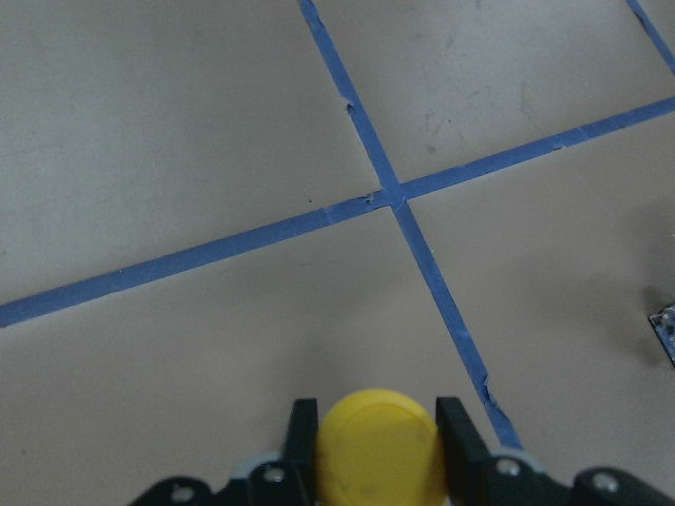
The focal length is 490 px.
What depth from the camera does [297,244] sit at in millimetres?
248

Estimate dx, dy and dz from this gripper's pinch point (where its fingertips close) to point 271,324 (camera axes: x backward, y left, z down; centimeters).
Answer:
(-7.3, 4.4, -2.5)

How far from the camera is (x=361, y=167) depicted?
268mm

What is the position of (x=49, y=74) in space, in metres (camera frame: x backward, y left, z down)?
(-0.252, 0.149, -0.093)

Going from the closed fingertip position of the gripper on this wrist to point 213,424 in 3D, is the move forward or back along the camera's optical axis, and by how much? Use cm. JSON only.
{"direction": "forward", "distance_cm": 5.6}

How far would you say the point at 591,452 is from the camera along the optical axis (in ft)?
0.799

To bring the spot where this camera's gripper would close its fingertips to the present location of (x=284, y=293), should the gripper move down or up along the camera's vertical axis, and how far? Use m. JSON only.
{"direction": "up", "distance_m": 0.039}

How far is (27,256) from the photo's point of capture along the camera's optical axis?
0.732 feet

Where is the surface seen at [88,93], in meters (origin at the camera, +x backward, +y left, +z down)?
(-0.252, 0.129, -0.083)

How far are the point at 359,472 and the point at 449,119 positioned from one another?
0.218 metres

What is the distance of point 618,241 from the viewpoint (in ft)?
0.932

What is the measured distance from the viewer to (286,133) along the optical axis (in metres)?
0.266

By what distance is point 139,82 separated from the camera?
259 mm

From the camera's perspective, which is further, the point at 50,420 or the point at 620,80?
the point at 620,80

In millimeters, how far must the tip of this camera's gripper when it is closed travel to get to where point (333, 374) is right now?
73

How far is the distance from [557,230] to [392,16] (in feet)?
0.539

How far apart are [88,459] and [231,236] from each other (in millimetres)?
114

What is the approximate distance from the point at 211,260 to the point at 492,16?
241mm

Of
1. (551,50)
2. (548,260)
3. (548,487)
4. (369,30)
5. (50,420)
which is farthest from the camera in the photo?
(551,50)

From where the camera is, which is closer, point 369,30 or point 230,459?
point 230,459

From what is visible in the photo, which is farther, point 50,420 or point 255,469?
point 50,420

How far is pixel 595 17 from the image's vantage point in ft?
1.107

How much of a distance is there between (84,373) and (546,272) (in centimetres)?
23.6

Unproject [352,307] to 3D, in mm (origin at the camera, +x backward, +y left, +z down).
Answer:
(-244, -7, 26)

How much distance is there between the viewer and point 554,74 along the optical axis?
1.032ft

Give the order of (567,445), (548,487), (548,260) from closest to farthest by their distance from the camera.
(548,487), (567,445), (548,260)

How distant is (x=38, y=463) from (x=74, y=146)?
0.146 m
